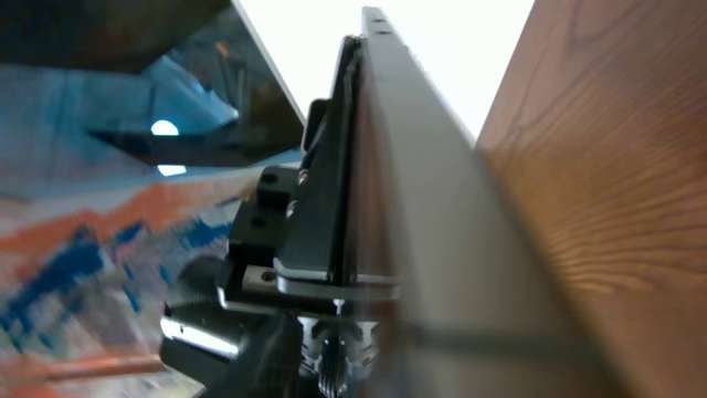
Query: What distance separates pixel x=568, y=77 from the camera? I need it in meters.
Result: 0.384 meters
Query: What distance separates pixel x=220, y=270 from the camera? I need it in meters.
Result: 0.144 meters
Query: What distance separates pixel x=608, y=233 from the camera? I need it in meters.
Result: 0.350 meters
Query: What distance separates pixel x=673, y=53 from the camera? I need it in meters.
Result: 0.246 meters
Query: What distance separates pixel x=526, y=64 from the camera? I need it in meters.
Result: 0.485 meters
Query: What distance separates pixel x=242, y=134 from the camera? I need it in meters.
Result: 0.881 meters
